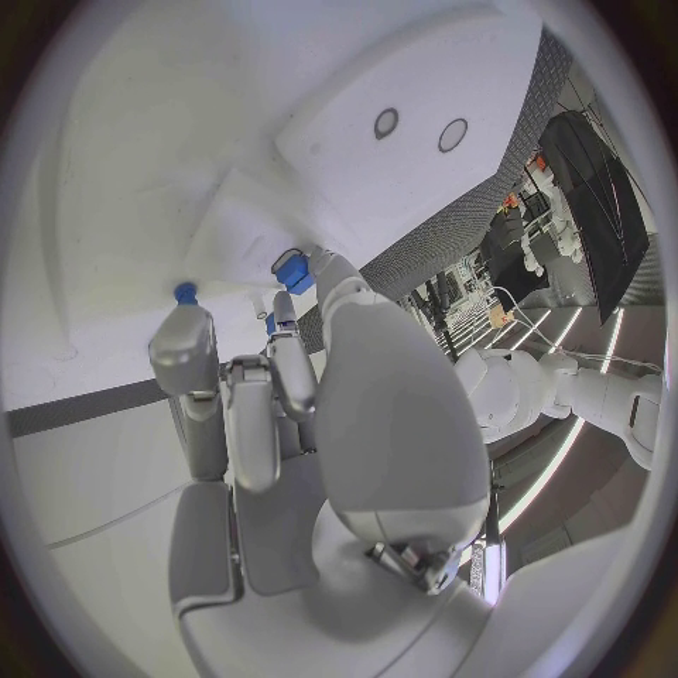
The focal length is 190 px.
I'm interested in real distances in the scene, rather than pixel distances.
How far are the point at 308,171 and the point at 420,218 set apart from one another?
0.447 feet

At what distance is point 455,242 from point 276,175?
37.0 cm

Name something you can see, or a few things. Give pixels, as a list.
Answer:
- board (168,143)

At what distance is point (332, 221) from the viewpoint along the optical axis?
113 millimetres

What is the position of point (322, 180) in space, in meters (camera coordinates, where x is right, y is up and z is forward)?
(-0.005, 0.062, 0.081)

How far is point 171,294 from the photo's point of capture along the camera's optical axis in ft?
0.30

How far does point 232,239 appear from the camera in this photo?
0.279 feet

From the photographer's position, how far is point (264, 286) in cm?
13.9

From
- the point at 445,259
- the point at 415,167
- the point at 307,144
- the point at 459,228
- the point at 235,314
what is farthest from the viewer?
the point at 445,259

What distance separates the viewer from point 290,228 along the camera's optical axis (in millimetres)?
101

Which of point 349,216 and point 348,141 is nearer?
point 348,141

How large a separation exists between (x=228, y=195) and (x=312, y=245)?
67 millimetres

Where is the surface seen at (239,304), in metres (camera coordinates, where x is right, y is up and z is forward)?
(-0.078, 0.023, 0.148)

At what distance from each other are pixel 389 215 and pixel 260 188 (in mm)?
103

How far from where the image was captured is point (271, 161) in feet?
0.21

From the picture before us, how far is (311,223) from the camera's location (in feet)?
0.35

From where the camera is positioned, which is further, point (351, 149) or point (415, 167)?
point (415, 167)

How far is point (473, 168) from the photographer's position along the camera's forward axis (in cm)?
11.4
